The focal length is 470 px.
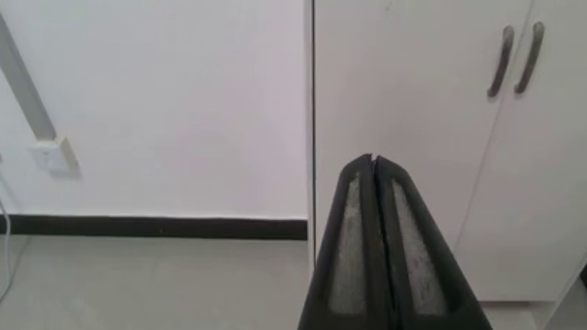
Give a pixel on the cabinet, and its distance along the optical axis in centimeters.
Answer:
[523, 129], 66.8 centimeters

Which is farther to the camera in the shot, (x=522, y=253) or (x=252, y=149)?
(x=252, y=149)

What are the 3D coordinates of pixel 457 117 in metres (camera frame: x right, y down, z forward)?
(0.234, -0.068, 0.657)

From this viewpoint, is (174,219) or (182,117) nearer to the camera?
(182,117)

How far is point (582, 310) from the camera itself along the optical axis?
1098mm

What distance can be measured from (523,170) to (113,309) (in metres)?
0.967

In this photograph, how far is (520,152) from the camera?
0.696 m

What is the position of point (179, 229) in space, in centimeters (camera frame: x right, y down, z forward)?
(-30.3, 17.2, 127.7)

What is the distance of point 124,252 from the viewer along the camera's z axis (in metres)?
1.271

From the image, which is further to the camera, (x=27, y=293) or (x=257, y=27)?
(x=27, y=293)

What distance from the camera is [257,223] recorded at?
1.249m

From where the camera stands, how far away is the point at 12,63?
984 millimetres

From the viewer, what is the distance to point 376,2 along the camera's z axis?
1.818 feet

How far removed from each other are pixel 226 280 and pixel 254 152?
34.4 cm

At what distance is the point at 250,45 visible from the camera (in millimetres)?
932

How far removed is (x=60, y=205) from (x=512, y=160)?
3.595 ft

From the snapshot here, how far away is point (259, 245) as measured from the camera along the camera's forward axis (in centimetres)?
126.7

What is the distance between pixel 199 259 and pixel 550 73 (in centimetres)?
94.4
